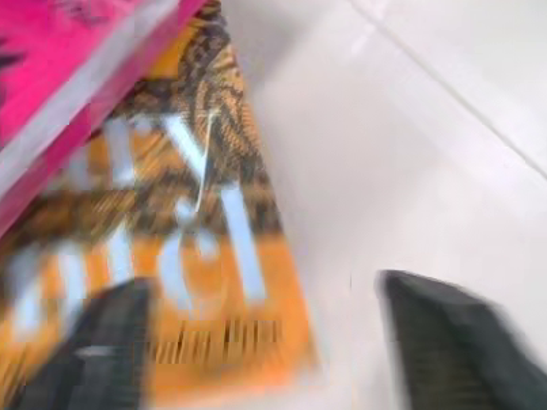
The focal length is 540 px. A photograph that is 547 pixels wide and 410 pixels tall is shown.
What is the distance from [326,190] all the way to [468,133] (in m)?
0.084

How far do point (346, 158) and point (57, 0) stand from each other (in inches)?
5.11

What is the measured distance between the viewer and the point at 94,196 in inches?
6.03

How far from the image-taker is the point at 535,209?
0.250 meters

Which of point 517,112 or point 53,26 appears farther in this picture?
point 517,112

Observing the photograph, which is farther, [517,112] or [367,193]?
[517,112]

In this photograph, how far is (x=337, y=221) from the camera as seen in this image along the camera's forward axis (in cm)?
21.1

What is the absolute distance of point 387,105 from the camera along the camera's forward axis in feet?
0.815

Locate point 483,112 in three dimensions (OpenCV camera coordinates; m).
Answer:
(0.100, -0.044, 0.267)

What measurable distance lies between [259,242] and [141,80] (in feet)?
0.222

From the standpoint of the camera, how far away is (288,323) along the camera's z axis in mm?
155

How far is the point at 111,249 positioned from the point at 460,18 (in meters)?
0.232

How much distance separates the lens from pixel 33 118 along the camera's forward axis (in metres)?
0.122

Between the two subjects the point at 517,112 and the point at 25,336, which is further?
the point at 517,112

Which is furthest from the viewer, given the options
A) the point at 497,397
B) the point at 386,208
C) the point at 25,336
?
the point at 386,208

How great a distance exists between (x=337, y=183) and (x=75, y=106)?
0.376 feet

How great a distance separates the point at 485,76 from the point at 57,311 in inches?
9.24

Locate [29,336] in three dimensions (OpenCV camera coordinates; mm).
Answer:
(-64, 34, 131)

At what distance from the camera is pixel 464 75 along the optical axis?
0.900 ft

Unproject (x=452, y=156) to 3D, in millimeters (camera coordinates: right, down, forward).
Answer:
(79, -21, 247)

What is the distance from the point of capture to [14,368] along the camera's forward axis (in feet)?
0.416

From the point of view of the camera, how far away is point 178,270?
15.1 cm

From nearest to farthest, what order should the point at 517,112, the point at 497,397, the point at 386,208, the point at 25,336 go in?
the point at 497,397 < the point at 25,336 < the point at 386,208 < the point at 517,112
